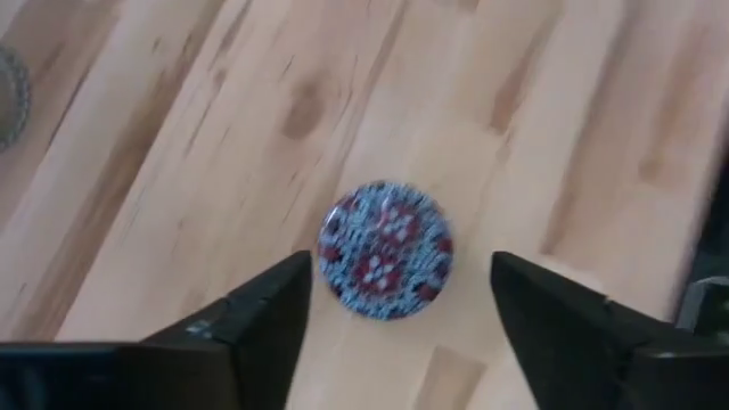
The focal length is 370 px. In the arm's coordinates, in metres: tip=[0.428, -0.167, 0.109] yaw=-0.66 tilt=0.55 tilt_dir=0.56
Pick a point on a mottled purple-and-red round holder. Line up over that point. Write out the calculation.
Mottled purple-and-red round holder: at (385, 249)
Where the gripper would land: (366, 273)
Gap right in the image ≈ 0.008 m
Gap up in the image ≈ 0.010 m
Image right, in the arm's axes = (cos(yaw), sin(yaw)) = (cos(-0.66), sin(-0.66)) = (0.790, -0.613)
Image up, in the arm's axes = (-sin(yaw), cos(yaw)) = (0.613, 0.790)
Move = gap right × image right + gap up × image up = 0.008 × (0.790, -0.613) + 0.010 × (0.613, 0.790) = (0.012, 0.003) m
Goal = tip + move = (0.428, -0.167) + (0.012, 0.003) = (0.440, -0.164) m
Distance to move = √(0.012² + 0.003²) = 0.012 m
Lined up already (within 0.02 m)? 0.012 < 0.02, so yes
